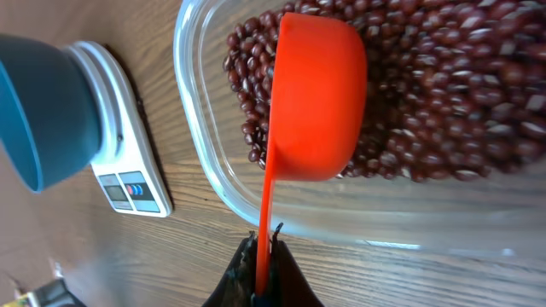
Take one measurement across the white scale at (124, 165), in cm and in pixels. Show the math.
True size ≈ 21.3 cm
Opposite edges: (82, 42), (142, 215)
Size in the image = √((142 − 82)² + (215 − 42)²) = 183 px
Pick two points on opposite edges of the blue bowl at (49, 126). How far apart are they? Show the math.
True size ≈ 13.6 cm
Opposite edges: (50, 46), (50, 185)
Size in the image = 185 − 46 = 139 px
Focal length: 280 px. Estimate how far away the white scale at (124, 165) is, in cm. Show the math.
Distance from the camera = focal length × true size / size in the image = 280 × 21.3 / 183 = 32.6 cm
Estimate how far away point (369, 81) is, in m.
0.129
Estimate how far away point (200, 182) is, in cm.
28.1
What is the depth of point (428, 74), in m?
0.114
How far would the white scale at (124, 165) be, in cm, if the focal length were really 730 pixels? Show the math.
Distance from the camera = focal length × true size / size in the image = 730 × 21.3 / 183 = 85.0 cm
